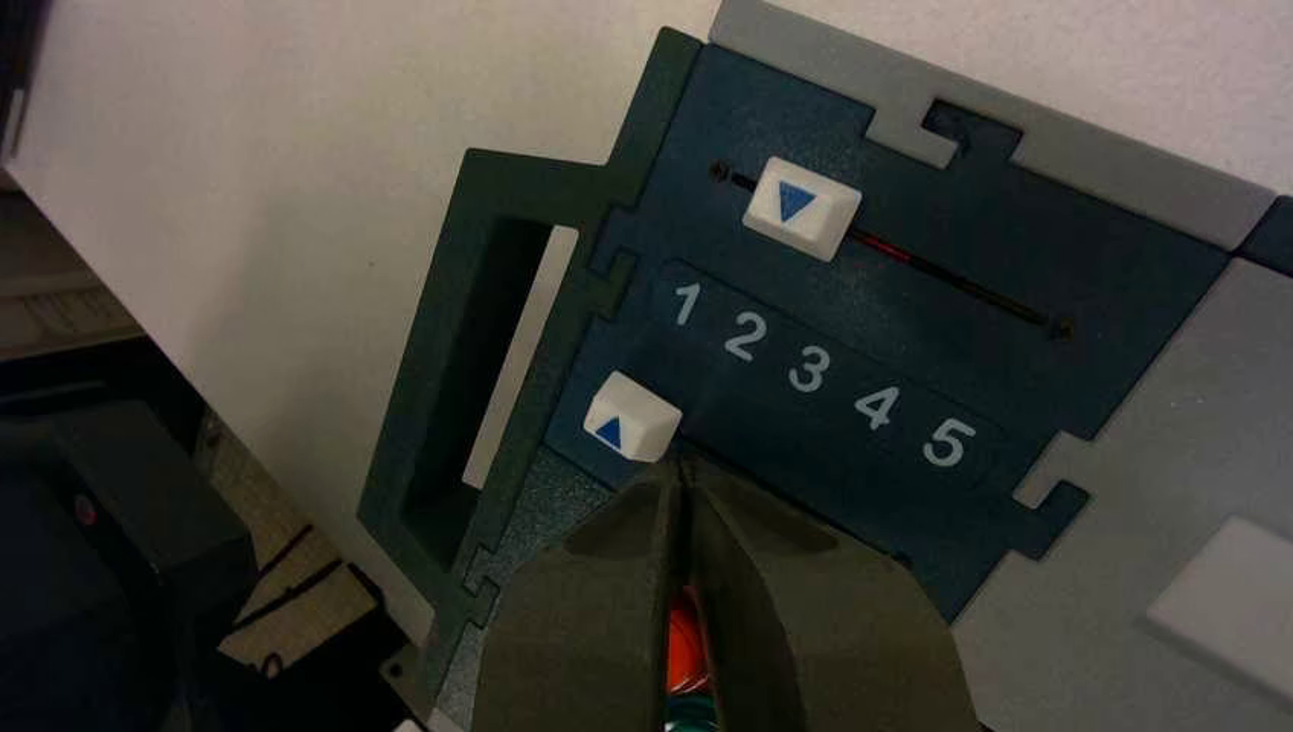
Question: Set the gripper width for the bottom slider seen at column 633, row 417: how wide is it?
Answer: 1.9 cm

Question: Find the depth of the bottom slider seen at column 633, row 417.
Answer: 14.0 cm

